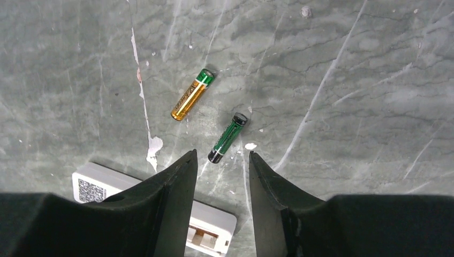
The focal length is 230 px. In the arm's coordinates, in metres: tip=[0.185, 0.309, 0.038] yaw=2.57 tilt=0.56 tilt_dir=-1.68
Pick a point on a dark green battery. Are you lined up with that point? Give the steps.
Dark green battery: pixel (232, 131)
Where the gripper would land: (230, 143)
Offset right in the picture ≈ 0.002 m
Offset up in the picture ≈ 0.010 m
Picture right, in the arm's axes = (cos(yaw), sin(yaw)) = (cos(2.57), sin(2.57)) = (-0.841, 0.541)
Picture up, in the arm's axes = (-sin(yaw), cos(yaw)) = (-0.541, -0.841)
Move = offset right * picture right + offset up * picture up = 0.002 * (-0.841, 0.541) + 0.010 * (-0.541, -0.841) = (-0.007, -0.007) m
Goal = tip + move = (0.185, 0.309) + (-0.007, -0.007) = (0.178, 0.302) m
Distance to move = sqrt((-0.007)^2 + (-0.007)^2) = 0.010 m
Lined up (within 0.02 m)? 0.010 < 0.02, so yes
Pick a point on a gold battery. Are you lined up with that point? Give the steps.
Gold battery: pixel (204, 80)
Where the gripper would land: (230, 143)
Offset right in the picture ≈ -0.017 m
Offset up in the picture ≈ 0.045 m
Picture right, in the arm's axes = (cos(yaw), sin(yaw)) = (cos(2.57), sin(2.57)) = (-0.841, 0.541)
Picture up, in the arm's axes = (-sin(yaw), cos(yaw)) = (-0.541, -0.841)
Move = offset right * picture right + offset up * picture up = -0.017 * (-0.841, 0.541) + 0.045 * (-0.541, -0.841) = (-0.010, -0.047) m
Goal = tip + move = (0.185, 0.309) + (-0.010, -0.047) = (0.175, 0.262) m
Distance to move = sqrt((-0.010)^2 + (-0.047)^2) = 0.048 m
Lined up (within 0.02 m)? 0.048 >= 0.02, so no
